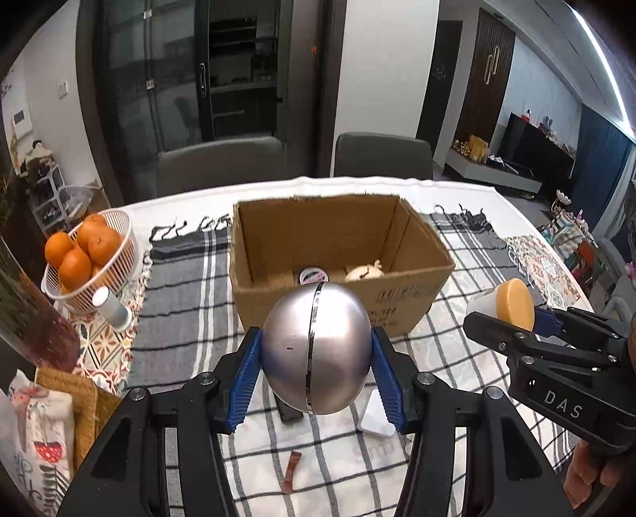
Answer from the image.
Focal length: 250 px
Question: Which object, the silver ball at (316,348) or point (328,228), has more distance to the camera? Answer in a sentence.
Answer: Point (328,228) sits farther back.

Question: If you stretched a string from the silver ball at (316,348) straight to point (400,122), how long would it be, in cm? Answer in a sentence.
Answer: My estimate is 165.4 centimeters.

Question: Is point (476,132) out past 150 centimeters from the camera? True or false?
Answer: true

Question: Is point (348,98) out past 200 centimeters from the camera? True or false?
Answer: false

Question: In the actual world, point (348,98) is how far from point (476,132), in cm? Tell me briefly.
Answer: Roughly 207.6 centimeters.

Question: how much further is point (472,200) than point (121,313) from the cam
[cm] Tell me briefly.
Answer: 37.2 centimeters, approximately.

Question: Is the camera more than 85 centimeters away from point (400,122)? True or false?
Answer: true

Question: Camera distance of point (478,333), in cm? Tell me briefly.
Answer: Maybe 12.3 centimeters.

